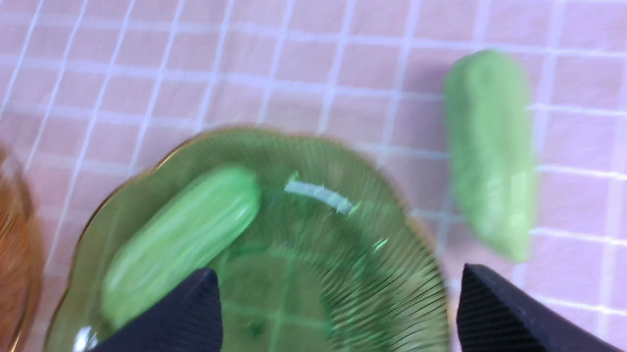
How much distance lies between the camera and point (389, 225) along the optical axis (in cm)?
27.6

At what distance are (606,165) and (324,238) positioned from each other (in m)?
0.181

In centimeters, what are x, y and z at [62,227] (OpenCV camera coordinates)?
(-19.7, 3.3, 33.8)

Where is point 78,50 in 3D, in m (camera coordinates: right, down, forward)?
(-0.208, -0.114, 0.379)

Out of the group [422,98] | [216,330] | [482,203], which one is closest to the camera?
[216,330]

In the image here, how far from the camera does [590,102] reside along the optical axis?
0.932 ft

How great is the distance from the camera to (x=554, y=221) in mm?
273

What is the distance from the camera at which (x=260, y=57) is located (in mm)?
339

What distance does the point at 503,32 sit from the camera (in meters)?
0.305

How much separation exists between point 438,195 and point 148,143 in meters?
0.219

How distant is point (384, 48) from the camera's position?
320 mm

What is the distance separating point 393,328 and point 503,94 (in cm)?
15.2

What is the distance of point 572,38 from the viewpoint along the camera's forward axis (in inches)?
11.60

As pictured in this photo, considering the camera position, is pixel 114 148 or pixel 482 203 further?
pixel 114 148

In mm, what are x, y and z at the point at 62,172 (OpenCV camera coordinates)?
(-204, -9, 350)

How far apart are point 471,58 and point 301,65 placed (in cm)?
12.4

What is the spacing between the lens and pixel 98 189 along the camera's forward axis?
340mm

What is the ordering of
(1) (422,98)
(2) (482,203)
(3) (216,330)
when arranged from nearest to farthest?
(3) (216,330)
(2) (482,203)
(1) (422,98)

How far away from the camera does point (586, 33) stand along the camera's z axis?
0.963 ft

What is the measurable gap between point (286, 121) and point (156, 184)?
0.323 ft

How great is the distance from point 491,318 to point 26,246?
14.09 inches

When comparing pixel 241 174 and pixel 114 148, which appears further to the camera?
pixel 114 148

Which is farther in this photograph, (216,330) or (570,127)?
(570,127)
